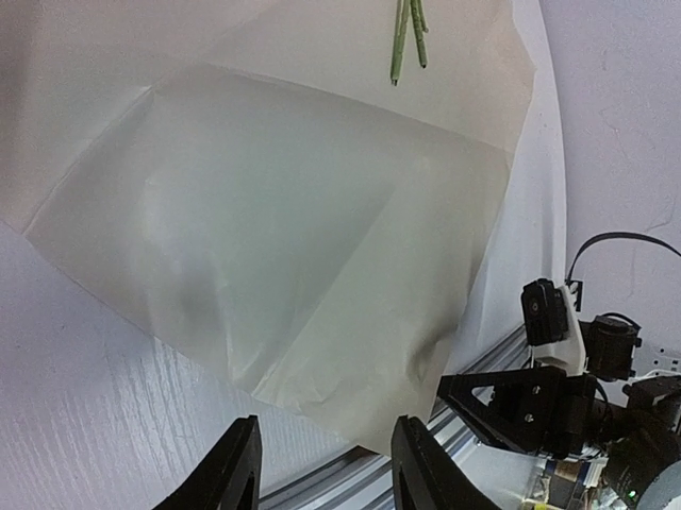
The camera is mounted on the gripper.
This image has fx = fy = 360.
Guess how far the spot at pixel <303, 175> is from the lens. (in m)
0.182 meters

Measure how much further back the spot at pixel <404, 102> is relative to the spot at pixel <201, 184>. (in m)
0.089 meters

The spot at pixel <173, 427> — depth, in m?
0.139 meters

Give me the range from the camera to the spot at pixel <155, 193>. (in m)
0.133 meters

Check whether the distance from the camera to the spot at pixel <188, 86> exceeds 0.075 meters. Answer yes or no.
Yes

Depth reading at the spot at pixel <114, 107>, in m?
0.117 meters

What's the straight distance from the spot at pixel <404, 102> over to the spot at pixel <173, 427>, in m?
0.240 meters

